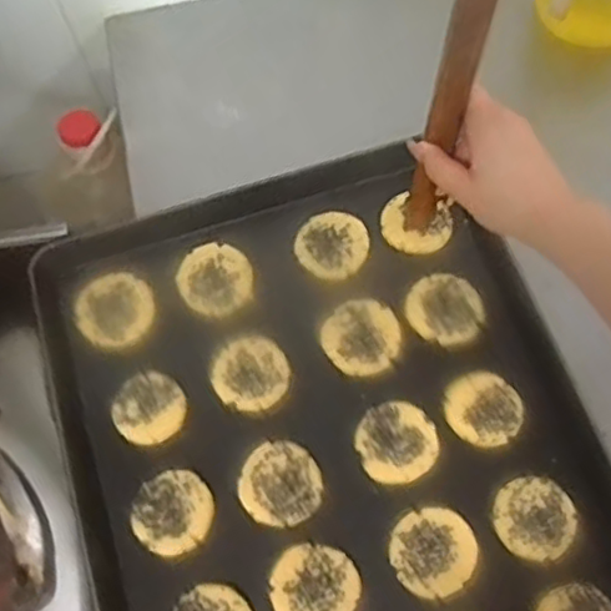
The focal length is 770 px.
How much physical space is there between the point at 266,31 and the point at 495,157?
0.412 metres

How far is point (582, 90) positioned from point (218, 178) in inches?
16.31

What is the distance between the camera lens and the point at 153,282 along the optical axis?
0.696 m

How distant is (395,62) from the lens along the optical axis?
0.791m

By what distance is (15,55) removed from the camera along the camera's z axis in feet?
2.898

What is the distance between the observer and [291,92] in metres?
0.801

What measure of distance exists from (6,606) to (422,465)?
2.038 ft

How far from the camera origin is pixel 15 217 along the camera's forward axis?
1085mm

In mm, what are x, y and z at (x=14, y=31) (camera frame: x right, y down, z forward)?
(-303, -284, 856)

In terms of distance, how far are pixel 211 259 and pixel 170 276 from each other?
4.4cm

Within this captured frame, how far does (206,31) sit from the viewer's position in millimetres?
848

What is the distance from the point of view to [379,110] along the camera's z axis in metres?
0.768

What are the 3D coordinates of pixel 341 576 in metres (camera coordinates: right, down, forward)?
(0.028, 0.202, 0.557)

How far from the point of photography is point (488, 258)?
26.06 inches

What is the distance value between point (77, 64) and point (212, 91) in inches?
7.51

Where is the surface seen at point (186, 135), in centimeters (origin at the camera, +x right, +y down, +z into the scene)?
(-11.4, -16.4, 78.0)

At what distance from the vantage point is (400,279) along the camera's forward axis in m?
0.691

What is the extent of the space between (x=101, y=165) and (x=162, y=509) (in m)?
0.413
